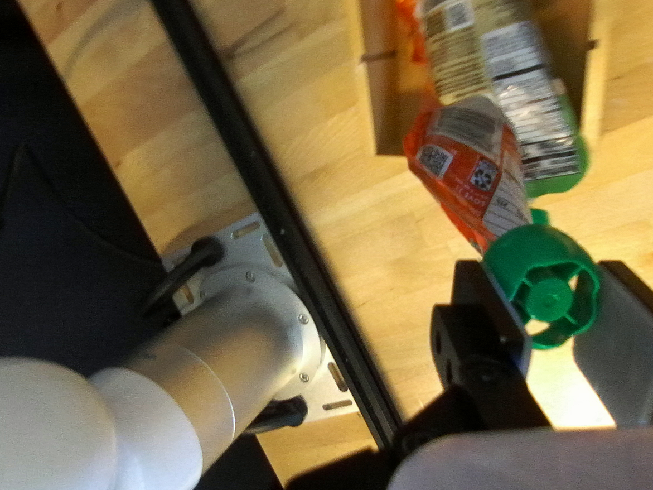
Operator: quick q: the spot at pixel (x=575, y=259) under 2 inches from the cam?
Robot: No
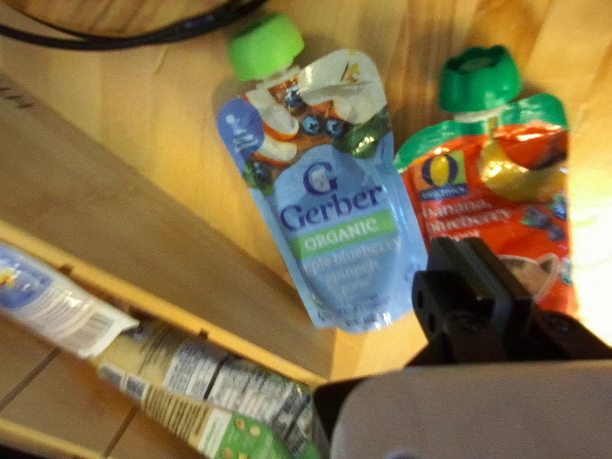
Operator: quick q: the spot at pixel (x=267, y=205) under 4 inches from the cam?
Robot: No
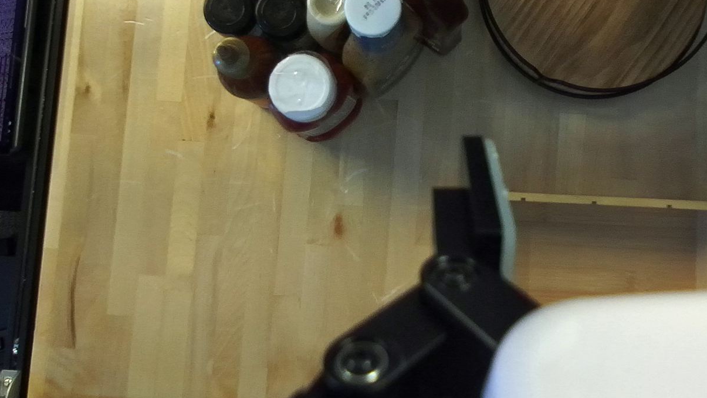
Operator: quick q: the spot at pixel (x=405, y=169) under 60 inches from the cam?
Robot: Yes
